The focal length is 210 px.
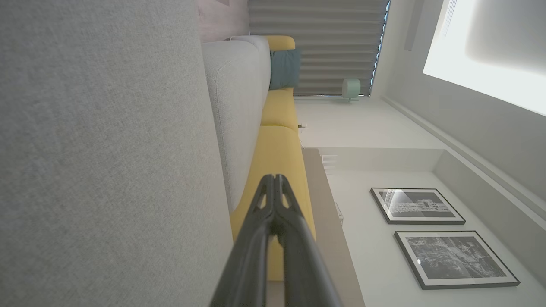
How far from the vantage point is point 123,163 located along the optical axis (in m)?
0.170

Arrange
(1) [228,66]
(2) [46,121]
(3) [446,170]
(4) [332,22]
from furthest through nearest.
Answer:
1. (4) [332,22]
2. (3) [446,170]
3. (1) [228,66]
4. (2) [46,121]

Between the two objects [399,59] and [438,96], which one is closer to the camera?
[438,96]

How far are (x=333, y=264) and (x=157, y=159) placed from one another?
105.2 cm

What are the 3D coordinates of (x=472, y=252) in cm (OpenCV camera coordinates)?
(139.0, 68.4, 137.0)

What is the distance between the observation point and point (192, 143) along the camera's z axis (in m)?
0.302

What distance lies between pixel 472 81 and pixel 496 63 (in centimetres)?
24.4

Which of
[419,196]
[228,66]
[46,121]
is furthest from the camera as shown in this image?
[419,196]

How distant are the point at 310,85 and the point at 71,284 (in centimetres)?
395.4

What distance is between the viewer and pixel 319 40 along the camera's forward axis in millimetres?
3430

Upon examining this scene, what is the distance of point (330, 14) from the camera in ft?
10.654

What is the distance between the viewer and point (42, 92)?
0.112m

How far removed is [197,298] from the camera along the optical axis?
30.6 cm

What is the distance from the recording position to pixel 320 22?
3.298 metres

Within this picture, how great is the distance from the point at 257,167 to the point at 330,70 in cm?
307.2

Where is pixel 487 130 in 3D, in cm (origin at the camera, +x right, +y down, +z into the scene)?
(203.8, -21.9, 192.6)

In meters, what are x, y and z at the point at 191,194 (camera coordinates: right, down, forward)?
(-0.114, 0.058, 0.293)

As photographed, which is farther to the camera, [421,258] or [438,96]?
[438,96]

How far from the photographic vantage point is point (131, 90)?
0.593 ft

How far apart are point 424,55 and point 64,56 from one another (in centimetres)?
374.1

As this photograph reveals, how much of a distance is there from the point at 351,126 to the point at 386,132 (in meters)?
0.405

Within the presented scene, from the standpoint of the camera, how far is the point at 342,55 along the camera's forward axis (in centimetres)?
354.0

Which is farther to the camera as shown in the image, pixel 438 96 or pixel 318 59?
pixel 318 59
